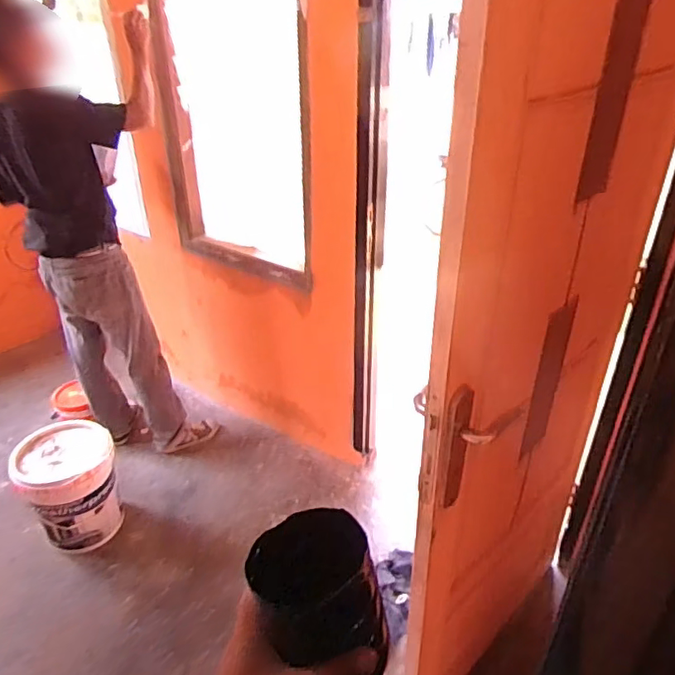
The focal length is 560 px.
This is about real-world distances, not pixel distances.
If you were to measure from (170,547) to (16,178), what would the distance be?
112.9 centimetres

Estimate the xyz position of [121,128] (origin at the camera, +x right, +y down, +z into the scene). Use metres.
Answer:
(-0.630, -0.607, 1.635)

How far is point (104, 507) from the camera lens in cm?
161.7

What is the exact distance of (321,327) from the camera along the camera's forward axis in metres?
1.811

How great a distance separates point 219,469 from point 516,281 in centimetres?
136.9

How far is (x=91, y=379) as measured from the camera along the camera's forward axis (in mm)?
1697

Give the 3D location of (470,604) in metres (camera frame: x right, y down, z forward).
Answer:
(0.288, 0.582, 1.227)

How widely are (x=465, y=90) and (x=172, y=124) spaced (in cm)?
132.8

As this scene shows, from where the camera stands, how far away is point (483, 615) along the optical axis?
4.353ft

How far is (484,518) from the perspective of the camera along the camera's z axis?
1080 millimetres

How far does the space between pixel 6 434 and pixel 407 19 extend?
175.6cm

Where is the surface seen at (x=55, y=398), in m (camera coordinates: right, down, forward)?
(-0.954, 0.208, 1.888)

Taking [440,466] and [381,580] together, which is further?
[381,580]

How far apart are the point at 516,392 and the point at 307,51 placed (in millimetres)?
1028

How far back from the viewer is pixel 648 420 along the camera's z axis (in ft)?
1.177

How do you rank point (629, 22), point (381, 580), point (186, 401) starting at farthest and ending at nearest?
point (186, 401), point (381, 580), point (629, 22)

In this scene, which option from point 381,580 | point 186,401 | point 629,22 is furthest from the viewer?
point 186,401

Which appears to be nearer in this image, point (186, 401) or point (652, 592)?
point (652, 592)

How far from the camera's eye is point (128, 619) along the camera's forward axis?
1.488 m

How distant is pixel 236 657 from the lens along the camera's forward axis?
384 millimetres

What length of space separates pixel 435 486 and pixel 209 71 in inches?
57.07

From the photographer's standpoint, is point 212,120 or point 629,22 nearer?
point 629,22

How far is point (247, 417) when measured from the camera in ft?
6.678
